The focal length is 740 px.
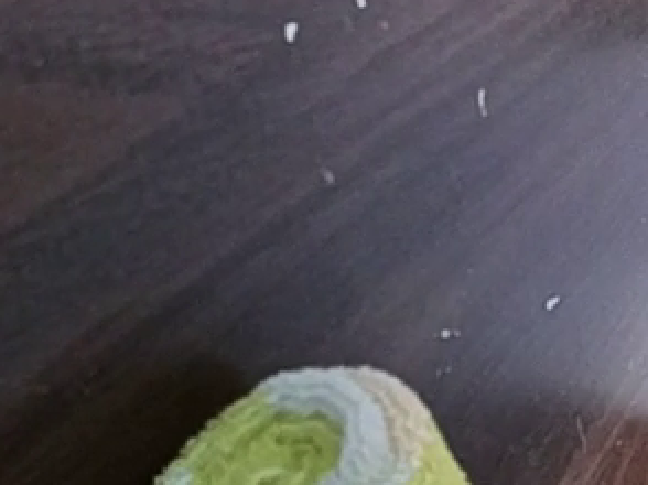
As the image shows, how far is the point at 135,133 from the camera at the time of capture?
0.097 m

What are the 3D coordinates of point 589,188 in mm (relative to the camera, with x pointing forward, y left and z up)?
(230, -86, 18)

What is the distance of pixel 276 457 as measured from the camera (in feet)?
0.289

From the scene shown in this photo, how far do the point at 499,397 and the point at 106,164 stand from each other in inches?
4.94

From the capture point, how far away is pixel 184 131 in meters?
0.104

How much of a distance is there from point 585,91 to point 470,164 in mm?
85

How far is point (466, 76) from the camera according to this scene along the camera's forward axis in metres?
0.166

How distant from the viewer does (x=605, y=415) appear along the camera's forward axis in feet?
0.840

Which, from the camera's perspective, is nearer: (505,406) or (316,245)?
(316,245)

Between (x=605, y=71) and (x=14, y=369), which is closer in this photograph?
(x=14, y=369)

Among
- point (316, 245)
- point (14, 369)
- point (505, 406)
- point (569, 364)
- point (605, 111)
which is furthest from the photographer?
point (605, 111)

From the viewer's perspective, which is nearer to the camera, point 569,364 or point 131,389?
point 131,389

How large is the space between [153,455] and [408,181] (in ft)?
0.250

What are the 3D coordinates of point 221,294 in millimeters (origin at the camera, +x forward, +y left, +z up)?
(110, 15, -8)

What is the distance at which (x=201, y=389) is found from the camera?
0.107 m

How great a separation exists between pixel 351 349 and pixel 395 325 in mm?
15

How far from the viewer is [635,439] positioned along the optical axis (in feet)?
0.961

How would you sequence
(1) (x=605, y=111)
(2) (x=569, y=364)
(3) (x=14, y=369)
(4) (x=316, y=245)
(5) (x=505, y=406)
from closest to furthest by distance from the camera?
(3) (x=14, y=369) → (4) (x=316, y=245) → (5) (x=505, y=406) → (2) (x=569, y=364) → (1) (x=605, y=111)

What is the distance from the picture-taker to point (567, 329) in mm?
219

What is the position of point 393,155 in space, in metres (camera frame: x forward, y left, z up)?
(0.144, -0.014, 0.017)

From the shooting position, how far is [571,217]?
218 millimetres

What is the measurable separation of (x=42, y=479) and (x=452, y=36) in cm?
12.5

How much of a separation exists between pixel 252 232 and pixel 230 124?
0.017 metres
